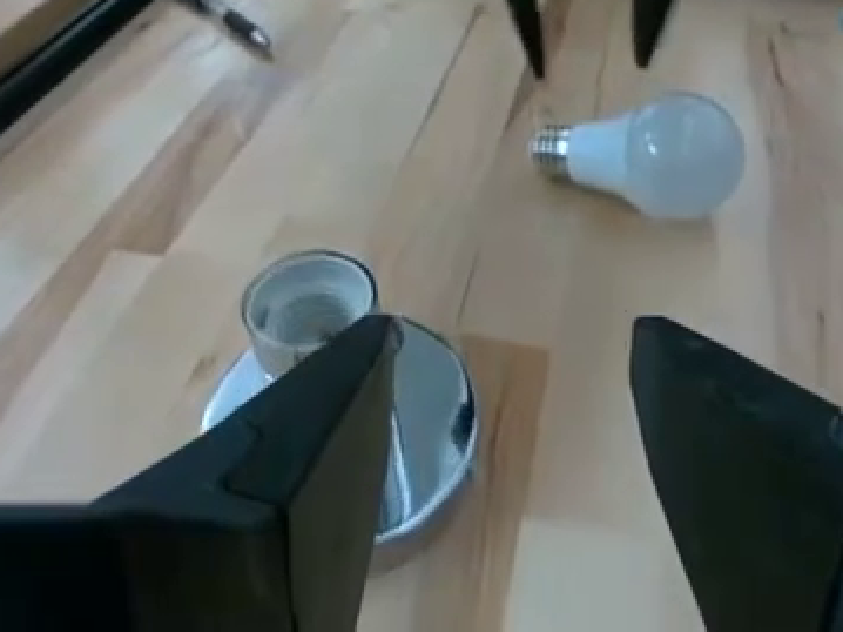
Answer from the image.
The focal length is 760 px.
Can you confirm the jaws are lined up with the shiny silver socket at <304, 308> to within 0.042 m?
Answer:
no
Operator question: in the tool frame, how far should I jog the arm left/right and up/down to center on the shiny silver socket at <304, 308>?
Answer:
It's 5.2 cm left and 4.6 cm down in the gripper's frame.
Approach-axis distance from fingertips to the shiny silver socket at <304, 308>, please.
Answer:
The shiny silver socket at <304, 308>: 10.3 cm.
